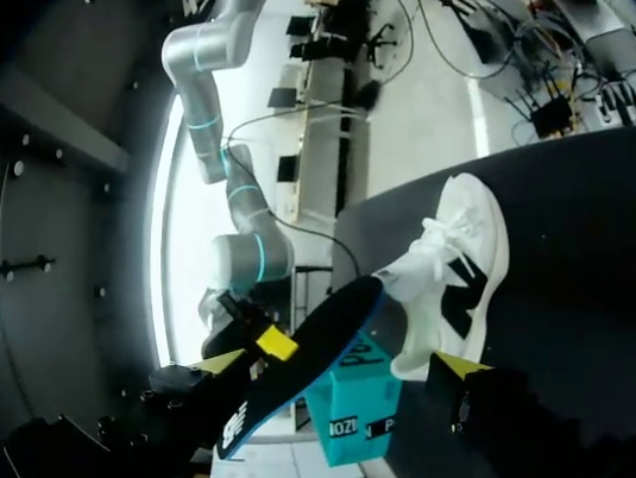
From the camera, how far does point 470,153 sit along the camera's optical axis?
121.6cm

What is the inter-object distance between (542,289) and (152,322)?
338.9cm

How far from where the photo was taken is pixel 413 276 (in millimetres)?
269

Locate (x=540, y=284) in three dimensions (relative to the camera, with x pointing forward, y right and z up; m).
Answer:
(0.196, 0.249, -0.046)

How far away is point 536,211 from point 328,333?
0.893ft

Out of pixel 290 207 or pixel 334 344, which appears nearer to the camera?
pixel 334 344

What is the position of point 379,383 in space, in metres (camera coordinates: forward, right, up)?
(0.441, 0.123, -0.295)

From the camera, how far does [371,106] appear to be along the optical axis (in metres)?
2.711

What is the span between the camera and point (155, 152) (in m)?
2.572

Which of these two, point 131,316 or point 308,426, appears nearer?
point 131,316

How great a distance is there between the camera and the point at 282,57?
3.241 m

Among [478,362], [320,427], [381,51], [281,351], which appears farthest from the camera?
[381,51]

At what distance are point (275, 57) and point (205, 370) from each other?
4373 mm

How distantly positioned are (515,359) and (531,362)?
27 mm

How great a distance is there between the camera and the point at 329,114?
10.481ft

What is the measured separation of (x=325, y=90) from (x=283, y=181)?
1727mm

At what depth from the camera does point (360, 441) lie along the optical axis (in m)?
0.432

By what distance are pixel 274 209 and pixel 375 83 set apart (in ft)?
6.619

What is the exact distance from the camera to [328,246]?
3402mm

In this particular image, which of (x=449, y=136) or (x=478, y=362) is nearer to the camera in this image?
(x=478, y=362)

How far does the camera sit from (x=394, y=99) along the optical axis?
2152 mm

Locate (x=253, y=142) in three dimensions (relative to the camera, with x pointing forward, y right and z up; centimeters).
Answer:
(318.2, -88.8, 132.8)

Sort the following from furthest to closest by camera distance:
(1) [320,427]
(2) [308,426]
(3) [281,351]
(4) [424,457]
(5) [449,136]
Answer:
(2) [308,426] > (5) [449,136] > (1) [320,427] > (4) [424,457] > (3) [281,351]
